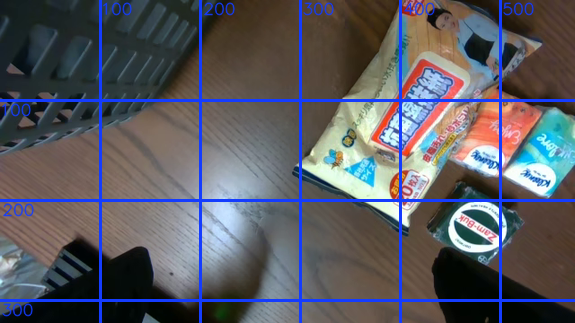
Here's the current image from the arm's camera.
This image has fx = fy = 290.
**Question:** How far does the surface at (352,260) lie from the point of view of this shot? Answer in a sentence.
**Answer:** From the lens, the surface at (352,260) is about 33.3 cm away.

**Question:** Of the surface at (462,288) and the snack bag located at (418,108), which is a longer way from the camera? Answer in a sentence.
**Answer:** Between the surface at (462,288) and the snack bag located at (418,108), the one lying at greater depth is the snack bag located at (418,108).

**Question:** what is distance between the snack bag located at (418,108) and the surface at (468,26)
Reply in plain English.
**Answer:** Straight-line distance, the snack bag located at (418,108) to the surface at (468,26): 7.4 cm.

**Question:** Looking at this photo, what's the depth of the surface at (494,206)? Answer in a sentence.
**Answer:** The distance between the lens and the surface at (494,206) is 28.4 cm.

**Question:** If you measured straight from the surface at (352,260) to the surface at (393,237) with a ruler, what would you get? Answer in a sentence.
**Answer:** The Euclidean distance from the surface at (352,260) to the surface at (393,237) measures 5.3 cm.

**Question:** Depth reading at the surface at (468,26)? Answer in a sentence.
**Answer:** The distance from the camera to the surface at (468,26) is 23.5 cm.

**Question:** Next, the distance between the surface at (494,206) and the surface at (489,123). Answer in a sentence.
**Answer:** A string stretched from the surface at (494,206) to the surface at (489,123) would measure 8.4 cm.

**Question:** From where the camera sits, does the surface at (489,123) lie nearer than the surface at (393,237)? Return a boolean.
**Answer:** true

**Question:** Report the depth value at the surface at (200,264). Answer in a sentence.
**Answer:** Relative to the camera, the surface at (200,264) sits at a depth of 35.2 cm.

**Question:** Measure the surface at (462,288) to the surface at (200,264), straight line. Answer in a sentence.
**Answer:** The direct distance between the surface at (462,288) and the surface at (200,264) works out to 32.9 cm.

